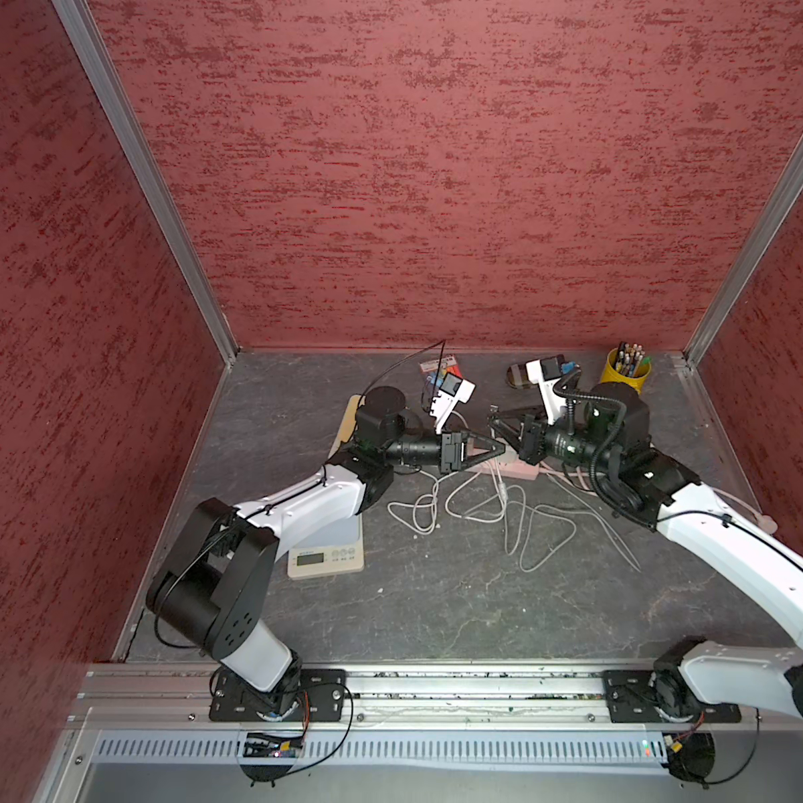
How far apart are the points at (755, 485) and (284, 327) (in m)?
1.15
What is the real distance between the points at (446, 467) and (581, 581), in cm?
38.4
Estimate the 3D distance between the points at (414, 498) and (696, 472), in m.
0.60
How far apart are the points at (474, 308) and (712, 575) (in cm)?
73.3
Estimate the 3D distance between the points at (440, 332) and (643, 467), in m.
0.71
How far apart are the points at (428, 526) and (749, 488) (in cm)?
70.6
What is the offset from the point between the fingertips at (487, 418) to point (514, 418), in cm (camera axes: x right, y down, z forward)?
3.4, -0.2, -4.8
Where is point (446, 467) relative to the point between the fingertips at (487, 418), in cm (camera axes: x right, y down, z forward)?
-6.3, 6.8, -4.3
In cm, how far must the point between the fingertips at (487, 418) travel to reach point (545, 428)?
10.4
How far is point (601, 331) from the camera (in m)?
1.22
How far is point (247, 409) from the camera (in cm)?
112.4
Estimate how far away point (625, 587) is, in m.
0.87
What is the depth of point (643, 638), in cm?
81.6
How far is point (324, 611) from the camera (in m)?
0.84
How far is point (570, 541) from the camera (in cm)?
90.9
